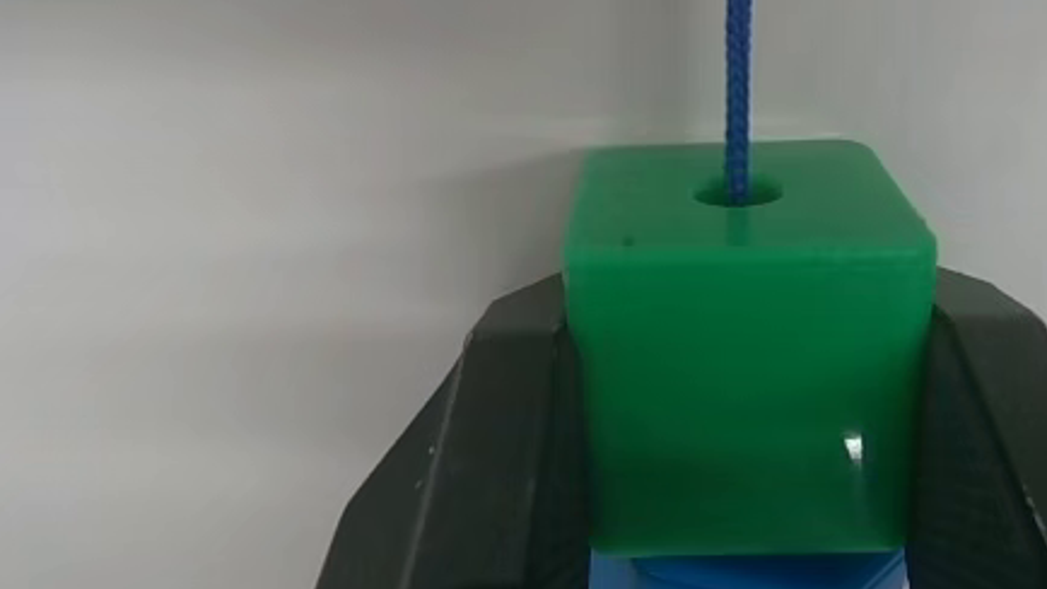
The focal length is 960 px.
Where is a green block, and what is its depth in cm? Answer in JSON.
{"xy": [751, 339], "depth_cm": 7.6}
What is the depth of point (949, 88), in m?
0.096
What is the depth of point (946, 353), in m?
0.073
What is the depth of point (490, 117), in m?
0.100
